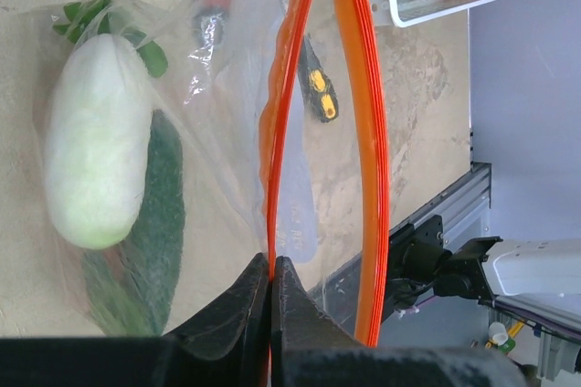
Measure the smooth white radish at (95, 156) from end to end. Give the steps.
Real size ≈ 13.3 cm
Endpoints: (86, 247), (108, 34)
Size in the image = sqrt((108 - 86)^2 + (247 - 34)^2) = 214 px
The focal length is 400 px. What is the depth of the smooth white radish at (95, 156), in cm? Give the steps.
Depth = focal length * real size / size in the image = 400 * 13.3 / 214 = 24.9 cm
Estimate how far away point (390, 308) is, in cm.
63.3
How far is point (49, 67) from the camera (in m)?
0.280
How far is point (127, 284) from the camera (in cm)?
33.0
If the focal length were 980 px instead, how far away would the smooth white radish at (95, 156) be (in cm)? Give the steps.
Depth = focal length * real size / size in the image = 980 * 13.3 / 214 = 60.9 cm
